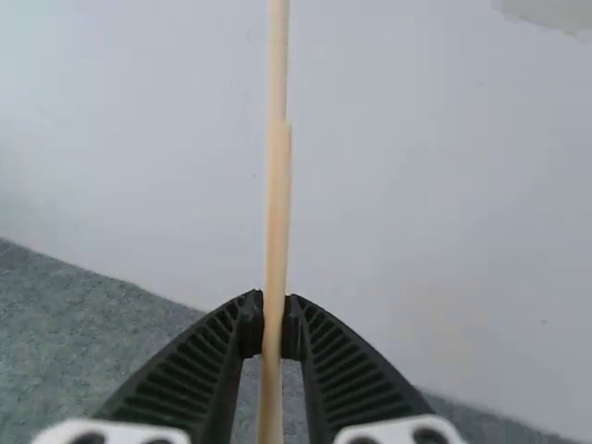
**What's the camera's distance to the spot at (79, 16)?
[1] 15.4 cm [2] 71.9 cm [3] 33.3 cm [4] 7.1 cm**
3

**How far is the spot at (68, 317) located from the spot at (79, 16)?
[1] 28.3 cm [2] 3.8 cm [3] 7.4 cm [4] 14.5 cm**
1

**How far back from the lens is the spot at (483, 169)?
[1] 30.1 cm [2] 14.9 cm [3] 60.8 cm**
1

